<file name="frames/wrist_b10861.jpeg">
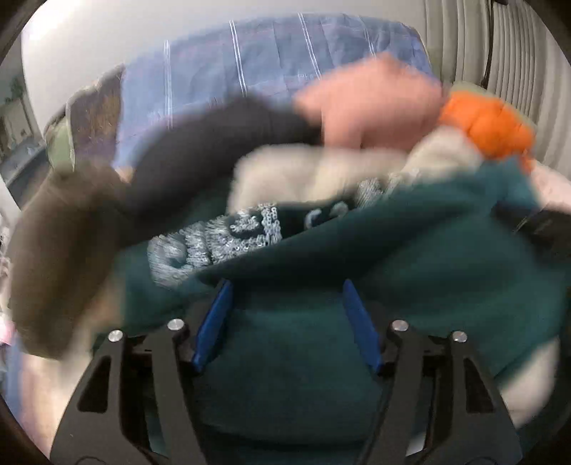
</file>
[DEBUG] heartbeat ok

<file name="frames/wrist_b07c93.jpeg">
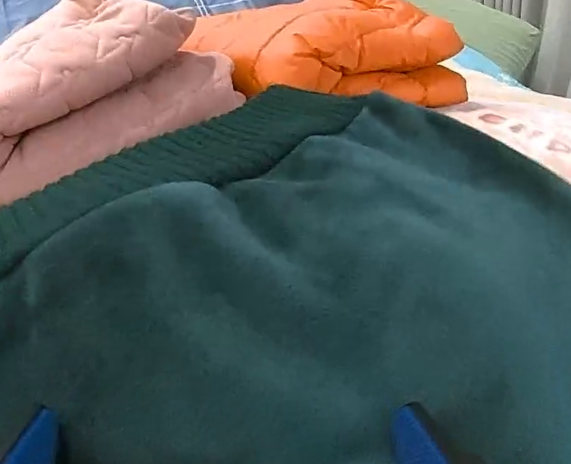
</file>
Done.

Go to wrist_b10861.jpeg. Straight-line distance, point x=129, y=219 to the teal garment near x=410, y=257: 8 inches.
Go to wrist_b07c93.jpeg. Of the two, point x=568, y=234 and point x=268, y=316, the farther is point x=568, y=234.
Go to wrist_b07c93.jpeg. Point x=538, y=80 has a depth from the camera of 39 inches.
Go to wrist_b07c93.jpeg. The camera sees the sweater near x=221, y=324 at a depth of 5 inches.
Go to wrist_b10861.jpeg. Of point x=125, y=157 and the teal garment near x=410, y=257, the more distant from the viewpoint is point x=125, y=157.
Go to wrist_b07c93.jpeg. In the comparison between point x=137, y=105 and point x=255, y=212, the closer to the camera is point x=255, y=212.
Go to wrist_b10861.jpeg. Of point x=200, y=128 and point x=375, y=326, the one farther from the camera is point x=200, y=128.
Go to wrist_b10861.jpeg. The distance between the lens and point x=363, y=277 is 4 inches.
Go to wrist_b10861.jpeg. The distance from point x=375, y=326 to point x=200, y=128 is 8 inches.
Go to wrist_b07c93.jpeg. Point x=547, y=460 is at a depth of 4 inches.
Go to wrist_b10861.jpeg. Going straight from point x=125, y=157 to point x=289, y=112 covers 30 inches.
